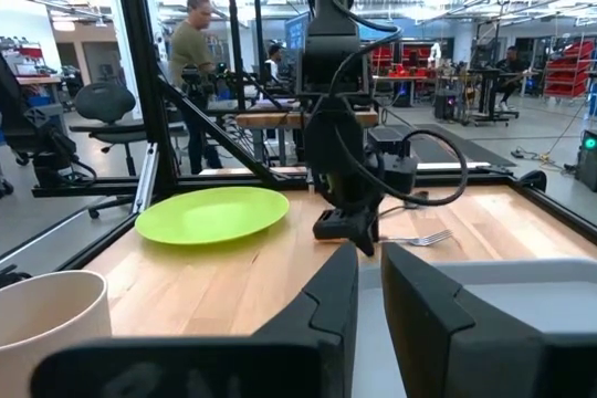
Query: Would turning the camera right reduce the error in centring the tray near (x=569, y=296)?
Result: yes
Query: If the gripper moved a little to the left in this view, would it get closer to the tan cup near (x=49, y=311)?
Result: yes
